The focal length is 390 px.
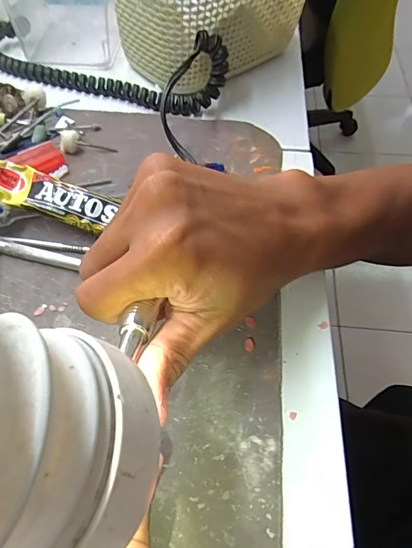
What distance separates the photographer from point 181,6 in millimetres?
319

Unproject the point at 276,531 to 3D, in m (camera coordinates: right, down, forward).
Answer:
(0.031, 0.113, 0.161)

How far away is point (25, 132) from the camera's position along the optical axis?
0.328 meters

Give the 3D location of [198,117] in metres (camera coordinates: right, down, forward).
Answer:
(-0.009, -0.128, 0.357)

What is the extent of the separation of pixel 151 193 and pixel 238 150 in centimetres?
18.7

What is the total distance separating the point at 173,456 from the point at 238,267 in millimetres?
95

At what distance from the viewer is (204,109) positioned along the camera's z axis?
0.358 m

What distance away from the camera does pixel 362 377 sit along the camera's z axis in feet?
3.556

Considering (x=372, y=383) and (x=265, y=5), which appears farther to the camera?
(x=372, y=383)

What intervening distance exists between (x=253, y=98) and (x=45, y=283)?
0.850 ft

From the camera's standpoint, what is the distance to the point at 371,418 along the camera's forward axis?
17.19 inches

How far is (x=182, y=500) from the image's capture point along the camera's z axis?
165 mm

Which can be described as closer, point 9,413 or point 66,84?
point 9,413

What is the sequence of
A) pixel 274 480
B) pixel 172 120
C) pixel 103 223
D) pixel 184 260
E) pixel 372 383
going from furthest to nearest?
pixel 372 383
pixel 172 120
pixel 103 223
pixel 274 480
pixel 184 260

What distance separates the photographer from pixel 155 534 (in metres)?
0.155

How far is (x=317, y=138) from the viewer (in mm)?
1618

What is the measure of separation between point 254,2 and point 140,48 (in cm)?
9.4

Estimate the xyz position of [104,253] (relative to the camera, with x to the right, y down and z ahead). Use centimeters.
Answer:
(-4.5, -0.8, 17.2)

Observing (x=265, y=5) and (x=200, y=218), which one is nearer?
(x=200, y=218)

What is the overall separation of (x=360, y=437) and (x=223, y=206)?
0.343m

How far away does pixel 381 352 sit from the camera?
112.6cm

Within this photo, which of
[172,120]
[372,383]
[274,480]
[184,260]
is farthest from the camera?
[372,383]

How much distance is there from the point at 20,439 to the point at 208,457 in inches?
5.36
